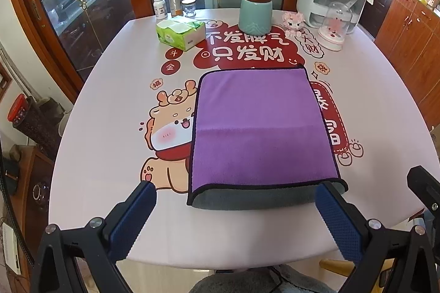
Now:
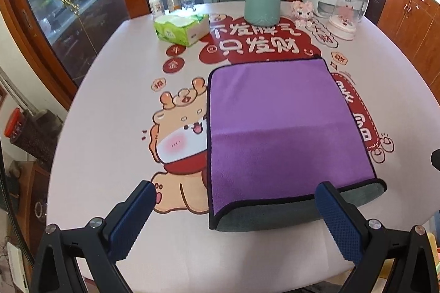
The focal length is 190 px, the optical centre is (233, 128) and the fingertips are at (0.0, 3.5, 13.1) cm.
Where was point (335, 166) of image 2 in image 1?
[301, 164]
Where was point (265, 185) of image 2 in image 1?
[235, 173]
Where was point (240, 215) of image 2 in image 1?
[211, 195]
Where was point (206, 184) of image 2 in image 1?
[188, 169]
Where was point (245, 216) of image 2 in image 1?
[216, 197]
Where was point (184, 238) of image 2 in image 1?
[166, 211]
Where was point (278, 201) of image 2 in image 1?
[245, 187]
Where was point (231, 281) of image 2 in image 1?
[204, 252]
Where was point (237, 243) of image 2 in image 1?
[209, 219]
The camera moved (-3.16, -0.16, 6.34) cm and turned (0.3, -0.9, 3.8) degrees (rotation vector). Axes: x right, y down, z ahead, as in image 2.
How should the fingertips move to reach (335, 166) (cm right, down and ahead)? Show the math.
In image 1: (301, 164)
Lens distortion: too large to triangulate
Depth by eye ≈ 28.2 cm
Right of the camera ≈ 17.2 cm
Down from the camera ≈ 6.4 cm
Offset = (right, down, depth) - fingertips = (17.2, 6.4, 28.2) - (0.0, 3.5, 13.1) = (17.2, 2.9, 15.1) cm
Would closing now pinch that exact spot? no
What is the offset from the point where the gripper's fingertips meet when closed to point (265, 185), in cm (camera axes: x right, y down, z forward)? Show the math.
In image 1: (235, 173)
Lens distortion: small
Without the rotation = (235, 173) rotated by (-0.3, 0.9, -3.8) degrees = (241, 174)
Shift in x = 241 - 265 = -24 px
Pixels from centre = 241 - 233 = 8 px
Depth = (focal length × move right - pixels from centre × move ahead) / shift = (190 × (-3.16) - 8 × 6.34) / (-24) = (-600.4 - 50.72) / (-24) = -651.12 / (-24) = 27.1 cm
Right of the camera ≈ 4.7 cm
Down from the camera ≈ 8.3 cm
Offset = (right, down, depth) - fingertips = (4.7, 8.3, 27.1) - (0.0, 3.5, 13.1) = (4.7, 4.8, 14.0) cm
Would closing now pinch that exact spot? no
